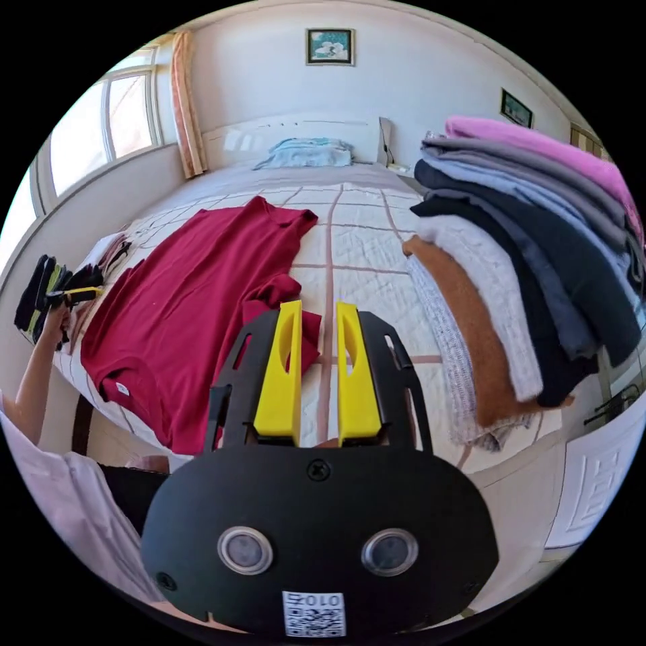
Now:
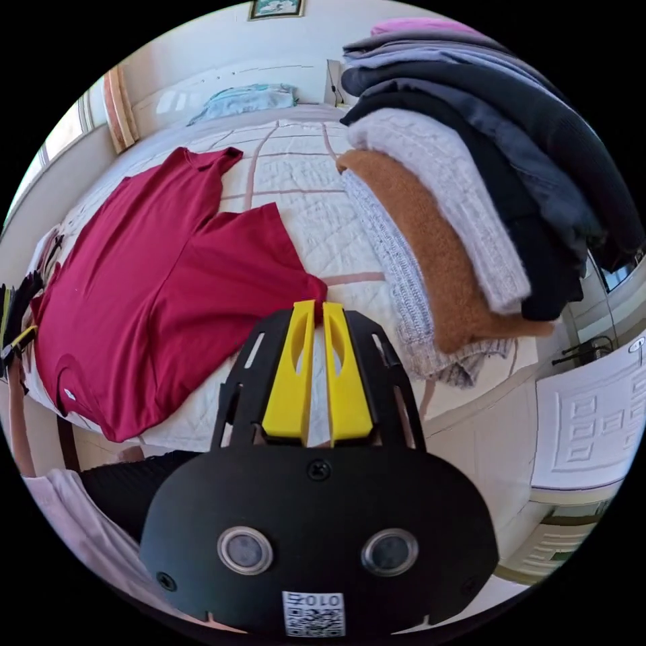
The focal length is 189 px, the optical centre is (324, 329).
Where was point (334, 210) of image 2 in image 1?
[401, 293]
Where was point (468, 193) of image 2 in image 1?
[512, 320]
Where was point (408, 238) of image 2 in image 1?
[465, 336]
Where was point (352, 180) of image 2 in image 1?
[419, 269]
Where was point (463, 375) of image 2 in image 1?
[494, 442]
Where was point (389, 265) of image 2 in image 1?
[447, 353]
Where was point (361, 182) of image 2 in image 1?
[427, 274]
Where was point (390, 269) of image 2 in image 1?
[448, 357]
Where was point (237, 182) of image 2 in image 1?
[316, 249]
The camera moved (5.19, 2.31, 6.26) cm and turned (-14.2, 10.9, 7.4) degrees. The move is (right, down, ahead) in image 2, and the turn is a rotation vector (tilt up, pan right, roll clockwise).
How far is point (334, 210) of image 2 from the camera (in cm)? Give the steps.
Match in image 1: (401, 293)
Lens distortion: too large to triangulate
Estimated depth: about 26.5 cm
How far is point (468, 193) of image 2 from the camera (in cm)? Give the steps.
Match in image 1: (512, 320)
Lens distortion: too large to triangulate
Estimated depth: about 7.9 cm
